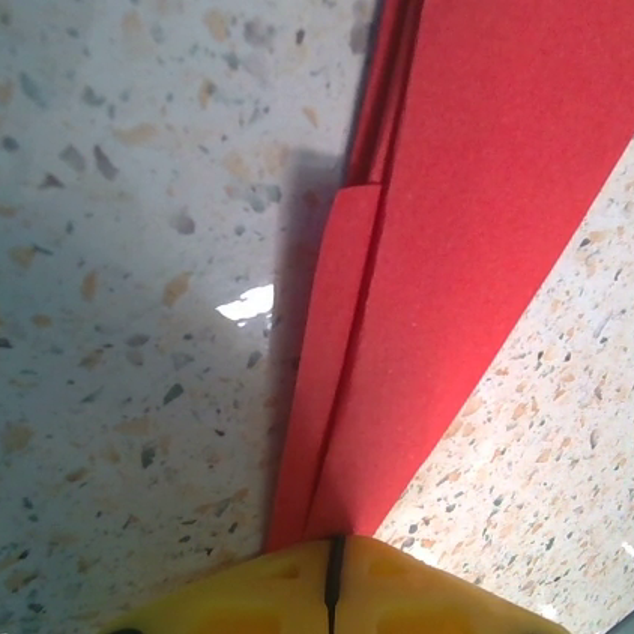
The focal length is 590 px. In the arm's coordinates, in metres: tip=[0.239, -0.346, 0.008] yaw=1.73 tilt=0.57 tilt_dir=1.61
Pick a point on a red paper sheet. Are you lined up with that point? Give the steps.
Red paper sheet: pixel (492, 137)
Spot straight below the gripper: (325, 561)
Error right in the picture: about 0.021 m
Error up in the picture: about 0.063 m
Picture right, in the arm's axes = (cos(yaw), sin(yaw)) = (cos(1.73), sin(1.73)) = (-0.159, 0.987)
Picture up, in the arm's axes = (-sin(yaw), cos(yaw)) = (-0.987, -0.159)
Move = error right * picture right + error up * picture up = 0.021 * (-0.159, 0.987) + 0.063 * (-0.987, -0.159) = (-0.066, 0.011) m
New position = tip + move = (0.239, -0.346) + (-0.066, 0.011) = (0.173, -0.335) m
Distance to move = sqrt((-0.066)^2 + 0.011^2) = 0.067 m
Lined up (within 0.02 m)? 0.067 >= 0.02, so no
